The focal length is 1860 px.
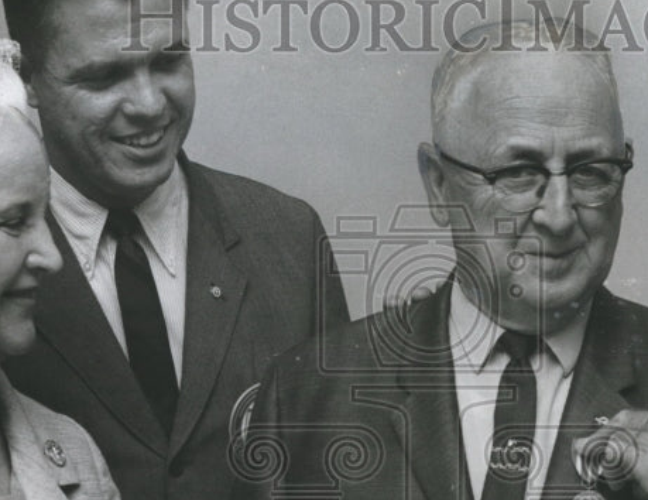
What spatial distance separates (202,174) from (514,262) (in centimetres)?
66

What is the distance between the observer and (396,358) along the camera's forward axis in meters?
3.77

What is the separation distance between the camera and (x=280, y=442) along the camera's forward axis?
3.77 meters

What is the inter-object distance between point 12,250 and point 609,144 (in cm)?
119

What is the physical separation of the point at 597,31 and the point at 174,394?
114cm

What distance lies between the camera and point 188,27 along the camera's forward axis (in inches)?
150

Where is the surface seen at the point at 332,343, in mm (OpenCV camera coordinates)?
(17, 191, 3789)

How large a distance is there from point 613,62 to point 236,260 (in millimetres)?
870

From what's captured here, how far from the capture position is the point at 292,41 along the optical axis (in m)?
3.84

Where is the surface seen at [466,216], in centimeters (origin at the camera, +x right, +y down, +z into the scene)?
(29, -7, 374)

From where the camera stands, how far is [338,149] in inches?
150

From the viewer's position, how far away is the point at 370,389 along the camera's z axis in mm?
3760

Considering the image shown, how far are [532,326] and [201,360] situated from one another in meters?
0.67

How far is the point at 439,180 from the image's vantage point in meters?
3.76

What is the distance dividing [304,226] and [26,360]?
618mm

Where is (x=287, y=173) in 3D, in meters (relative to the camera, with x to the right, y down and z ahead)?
(-0.07, -0.16, 3.82)

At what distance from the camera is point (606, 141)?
373 centimetres

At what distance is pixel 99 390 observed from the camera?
12.4 ft
